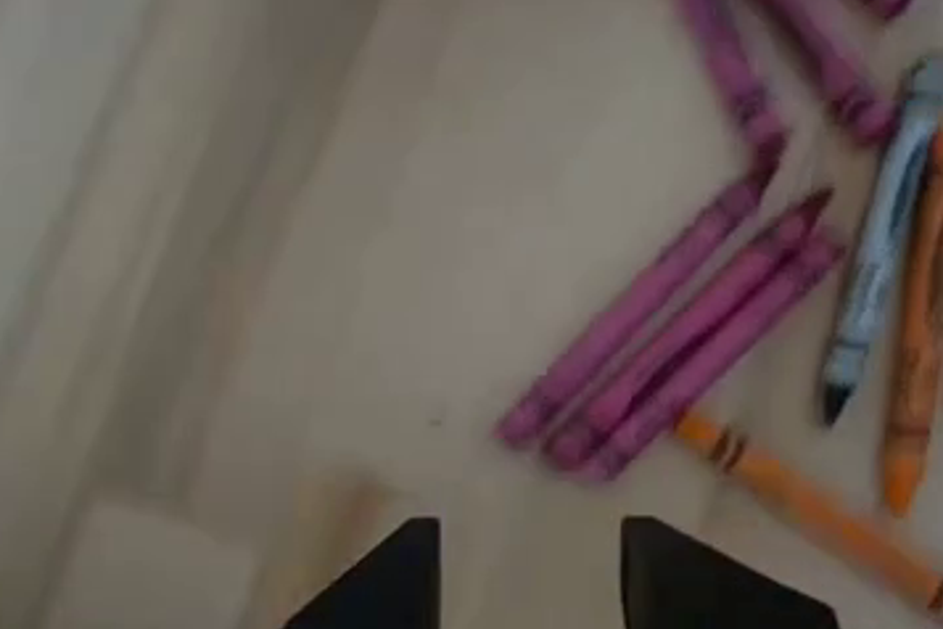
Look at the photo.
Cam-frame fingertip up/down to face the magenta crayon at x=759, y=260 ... Up
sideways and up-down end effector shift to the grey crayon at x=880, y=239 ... 0.085 meters to the right and 0.026 meters up
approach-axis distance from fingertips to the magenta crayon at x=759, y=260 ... 0.100 meters
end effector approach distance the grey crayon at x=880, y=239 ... 0.103 meters
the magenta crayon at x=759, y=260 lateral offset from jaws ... 0.056 meters to the right
